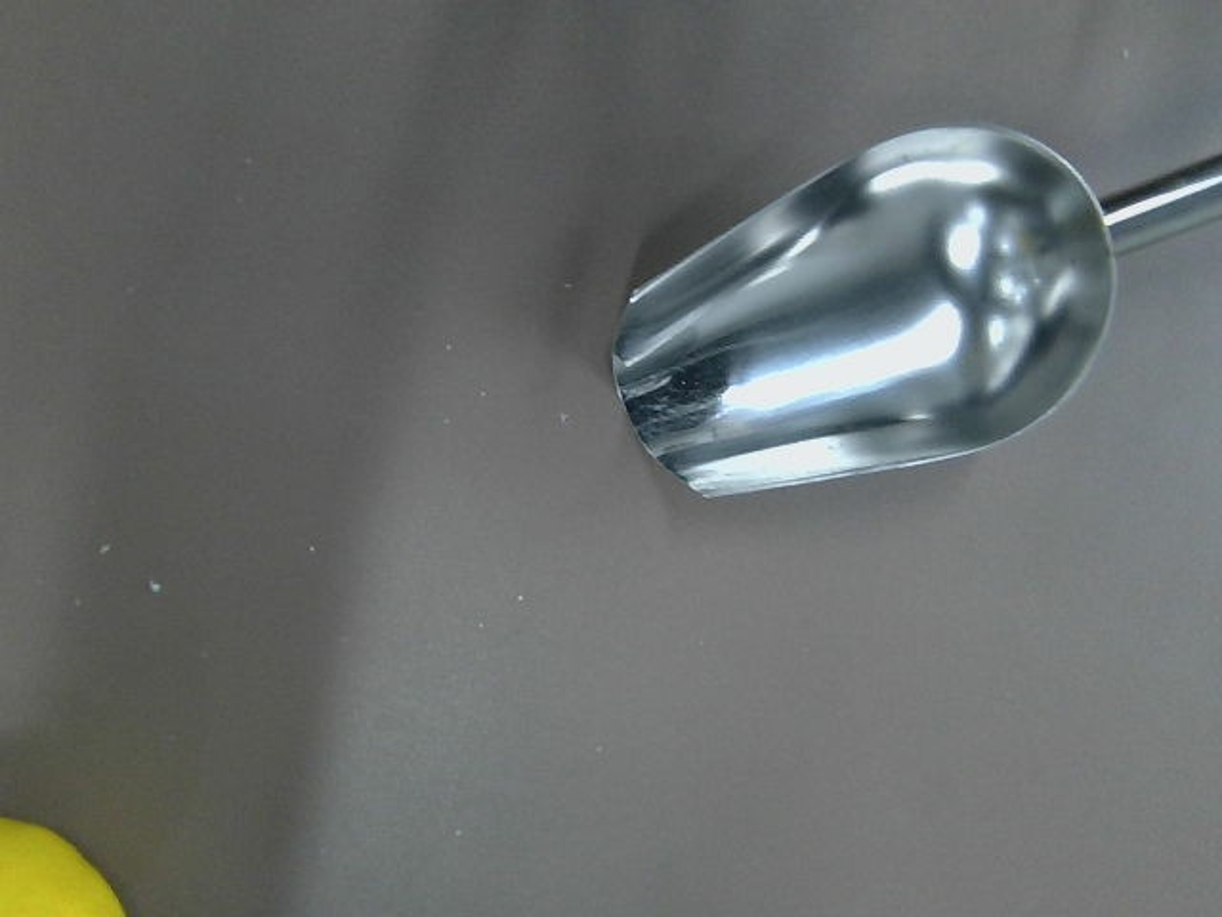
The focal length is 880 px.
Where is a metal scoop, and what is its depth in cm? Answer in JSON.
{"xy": [905, 310], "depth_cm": 27.4}
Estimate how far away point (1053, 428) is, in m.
0.308
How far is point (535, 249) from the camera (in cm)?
28.2
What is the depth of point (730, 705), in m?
0.309
